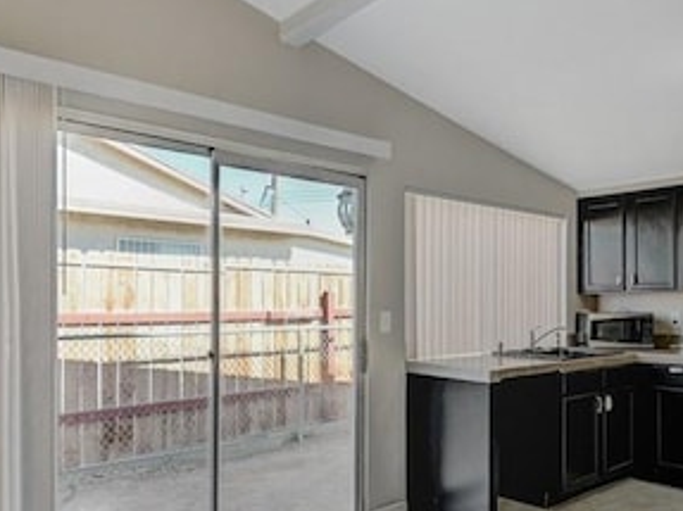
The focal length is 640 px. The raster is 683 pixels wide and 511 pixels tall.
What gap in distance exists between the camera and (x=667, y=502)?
3.78 m

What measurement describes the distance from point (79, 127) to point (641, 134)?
322 cm

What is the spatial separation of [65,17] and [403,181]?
1.90 meters

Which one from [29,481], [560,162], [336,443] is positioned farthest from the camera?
[560,162]

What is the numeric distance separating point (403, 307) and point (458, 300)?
0.53m

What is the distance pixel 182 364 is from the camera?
309 cm

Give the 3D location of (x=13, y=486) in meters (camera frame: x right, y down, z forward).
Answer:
(-1.20, 0.86, 2.41)

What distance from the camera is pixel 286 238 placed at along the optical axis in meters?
3.42

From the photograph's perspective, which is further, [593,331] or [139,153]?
[593,331]

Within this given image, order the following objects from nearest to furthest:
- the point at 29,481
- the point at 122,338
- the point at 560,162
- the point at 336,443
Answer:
the point at 29,481 → the point at 122,338 → the point at 336,443 → the point at 560,162

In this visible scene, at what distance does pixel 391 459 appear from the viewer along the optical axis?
368 centimetres

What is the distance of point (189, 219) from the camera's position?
3.10 meters

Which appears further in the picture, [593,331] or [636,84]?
[593,331]

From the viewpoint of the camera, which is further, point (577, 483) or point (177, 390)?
point (577, 483)

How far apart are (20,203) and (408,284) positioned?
6.91 ft

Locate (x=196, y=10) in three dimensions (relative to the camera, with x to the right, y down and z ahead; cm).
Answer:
(-65, -112, 309)

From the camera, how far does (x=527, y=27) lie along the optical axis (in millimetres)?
3056

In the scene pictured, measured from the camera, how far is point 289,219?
343 centimetres

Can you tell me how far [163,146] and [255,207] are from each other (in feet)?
1.78

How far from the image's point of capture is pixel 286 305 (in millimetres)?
3429

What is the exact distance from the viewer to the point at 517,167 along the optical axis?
14.9ft

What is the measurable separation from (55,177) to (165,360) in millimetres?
978

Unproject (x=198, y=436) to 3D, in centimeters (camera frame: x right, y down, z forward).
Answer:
(-68, 88, 310)
